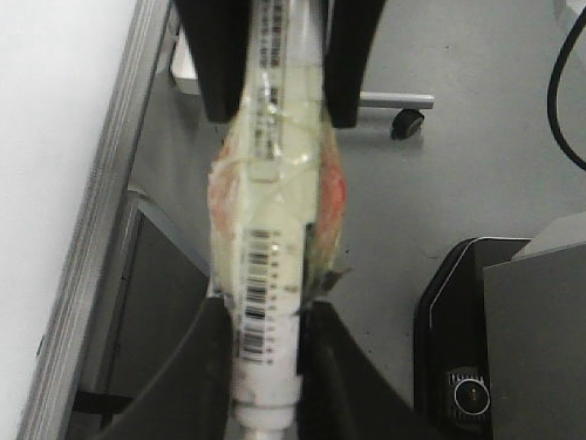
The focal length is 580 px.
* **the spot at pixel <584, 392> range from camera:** 0.621 metres.
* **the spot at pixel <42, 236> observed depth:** 0.261 metres.
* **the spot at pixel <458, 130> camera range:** 1.208 metres.
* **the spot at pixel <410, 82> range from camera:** 1.252 metres.
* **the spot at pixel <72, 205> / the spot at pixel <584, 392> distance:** 0.561 metres.
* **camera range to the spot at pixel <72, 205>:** 0.273 metres.
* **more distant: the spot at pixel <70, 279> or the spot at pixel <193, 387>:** The spot at pixel <70, 279>.
